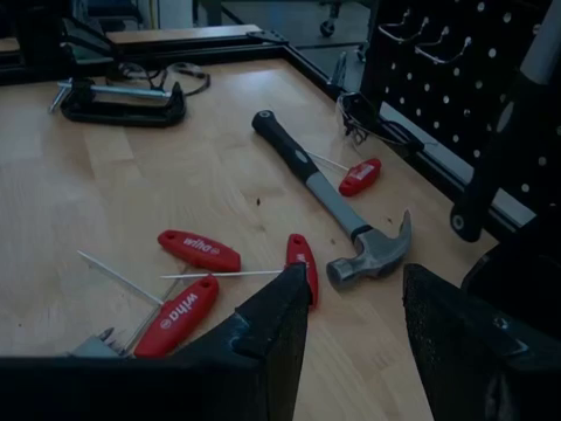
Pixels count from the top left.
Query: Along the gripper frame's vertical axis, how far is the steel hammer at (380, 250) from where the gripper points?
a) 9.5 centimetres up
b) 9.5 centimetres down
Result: b)
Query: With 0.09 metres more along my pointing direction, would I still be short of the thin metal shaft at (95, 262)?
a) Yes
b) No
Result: a)
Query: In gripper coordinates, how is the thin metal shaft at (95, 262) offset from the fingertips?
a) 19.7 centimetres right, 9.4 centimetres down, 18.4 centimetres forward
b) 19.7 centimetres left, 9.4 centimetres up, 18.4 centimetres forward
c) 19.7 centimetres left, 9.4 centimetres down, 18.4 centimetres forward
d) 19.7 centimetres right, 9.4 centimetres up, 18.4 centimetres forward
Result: c)
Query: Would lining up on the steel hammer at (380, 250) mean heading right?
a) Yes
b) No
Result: a)
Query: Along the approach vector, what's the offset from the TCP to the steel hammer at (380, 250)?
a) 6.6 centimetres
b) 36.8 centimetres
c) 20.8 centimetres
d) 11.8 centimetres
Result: c)
